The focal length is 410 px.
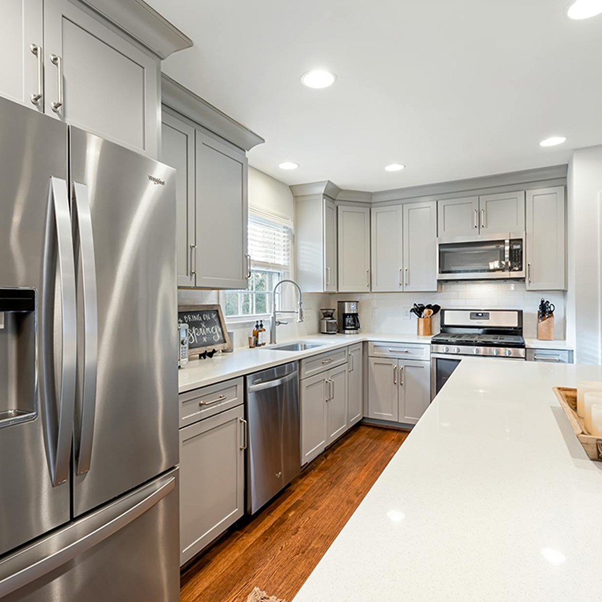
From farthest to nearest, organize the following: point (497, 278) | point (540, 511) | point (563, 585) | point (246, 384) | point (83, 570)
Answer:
point (497, 278), point (246, 384), point (83, 570), point (540, 511), point (563, 585)

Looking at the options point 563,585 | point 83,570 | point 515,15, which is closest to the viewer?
point 563,585

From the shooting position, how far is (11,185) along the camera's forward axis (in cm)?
102

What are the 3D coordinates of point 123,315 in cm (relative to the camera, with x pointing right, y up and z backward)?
(-57, -5, -131)

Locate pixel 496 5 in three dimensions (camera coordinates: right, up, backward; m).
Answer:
(0.77, 1.16, -1.58)

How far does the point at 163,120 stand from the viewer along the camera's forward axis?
214 cm

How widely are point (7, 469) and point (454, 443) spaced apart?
3.77 ft

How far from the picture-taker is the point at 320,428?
10.7ft

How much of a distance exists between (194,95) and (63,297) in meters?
1.61

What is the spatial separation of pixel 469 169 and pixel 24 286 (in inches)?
140

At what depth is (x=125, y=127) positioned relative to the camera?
5.17ft

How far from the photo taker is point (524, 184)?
3724mm

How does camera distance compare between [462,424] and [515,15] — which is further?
[515,15]

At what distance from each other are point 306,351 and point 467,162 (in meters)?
2.12

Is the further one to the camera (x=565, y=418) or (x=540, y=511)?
(x=565, y=418)

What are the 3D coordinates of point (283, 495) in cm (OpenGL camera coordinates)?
(-12, -129, -271)

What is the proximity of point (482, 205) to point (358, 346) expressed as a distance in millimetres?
1818

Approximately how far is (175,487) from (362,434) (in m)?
2.66

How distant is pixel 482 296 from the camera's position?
4.17 metres

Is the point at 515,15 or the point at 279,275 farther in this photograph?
the point at 279,275

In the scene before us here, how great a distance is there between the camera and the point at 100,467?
1242 mm

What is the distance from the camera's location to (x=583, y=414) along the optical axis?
46.0 inches

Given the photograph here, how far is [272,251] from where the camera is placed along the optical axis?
3.89 m
